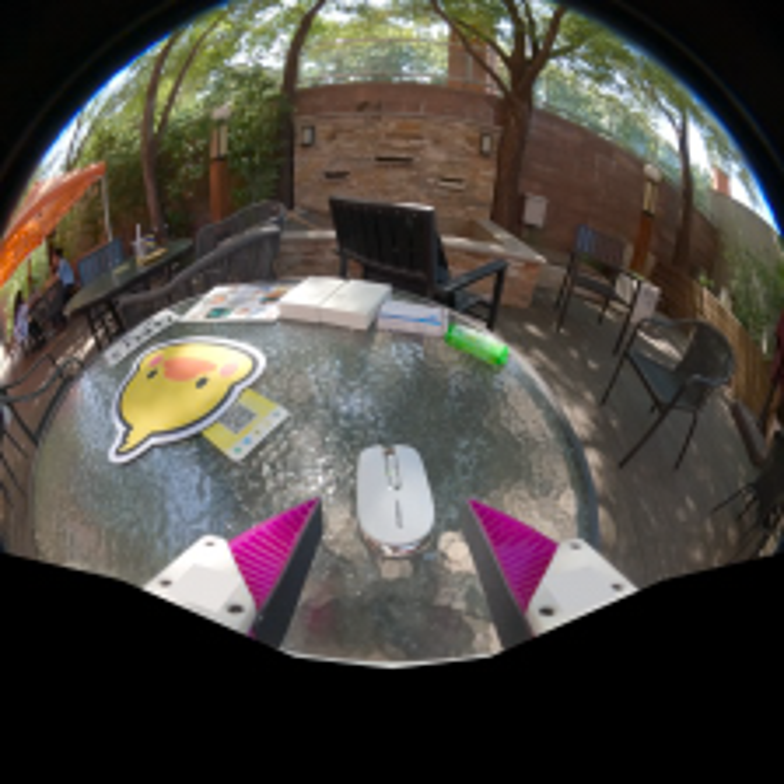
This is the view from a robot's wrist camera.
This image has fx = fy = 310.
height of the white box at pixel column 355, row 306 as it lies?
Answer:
3 cm
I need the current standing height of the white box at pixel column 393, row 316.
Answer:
2 cm
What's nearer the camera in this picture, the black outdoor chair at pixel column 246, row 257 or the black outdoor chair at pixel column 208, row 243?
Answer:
The black outdoor chair at pixel column 246, row 257
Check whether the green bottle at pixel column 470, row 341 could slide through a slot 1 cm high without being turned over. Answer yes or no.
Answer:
No
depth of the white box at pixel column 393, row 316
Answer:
44 cm
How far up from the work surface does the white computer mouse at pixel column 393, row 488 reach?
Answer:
2 cm
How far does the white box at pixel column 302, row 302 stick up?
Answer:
3 cm
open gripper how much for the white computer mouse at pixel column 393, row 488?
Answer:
5 cm
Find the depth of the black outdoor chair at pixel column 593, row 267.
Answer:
317 cm
